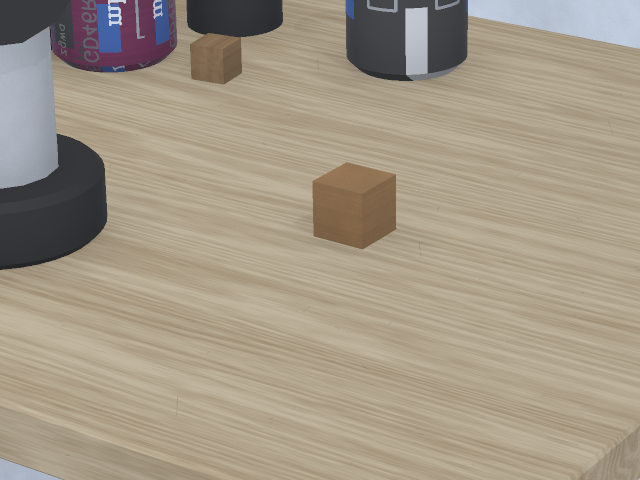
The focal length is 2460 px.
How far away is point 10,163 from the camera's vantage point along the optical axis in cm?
119.8

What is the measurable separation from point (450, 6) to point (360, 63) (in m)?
0.063

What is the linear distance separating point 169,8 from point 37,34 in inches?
11.00

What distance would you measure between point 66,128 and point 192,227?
0.162 meters

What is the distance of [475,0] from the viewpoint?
5.592 ft

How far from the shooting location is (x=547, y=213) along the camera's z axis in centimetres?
125.0

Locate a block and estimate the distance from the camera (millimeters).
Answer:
(354, 205), 1206 millimeters

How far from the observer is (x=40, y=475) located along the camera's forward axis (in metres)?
2.139

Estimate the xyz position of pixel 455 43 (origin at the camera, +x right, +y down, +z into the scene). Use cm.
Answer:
(7.9, -11.4, 143.1)

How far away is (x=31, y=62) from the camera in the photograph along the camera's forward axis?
118.7 centimetres

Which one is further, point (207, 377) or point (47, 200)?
point (47, 200)

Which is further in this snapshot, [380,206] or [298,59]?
[298,59]

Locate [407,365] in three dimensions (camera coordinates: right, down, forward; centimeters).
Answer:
(3.9, 5.6, 109.6)

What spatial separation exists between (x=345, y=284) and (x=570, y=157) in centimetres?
20.0

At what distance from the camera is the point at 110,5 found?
143.2cm

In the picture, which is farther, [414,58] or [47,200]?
[414,58]

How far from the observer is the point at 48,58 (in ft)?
3.937

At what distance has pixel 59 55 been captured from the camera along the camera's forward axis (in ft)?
4.796
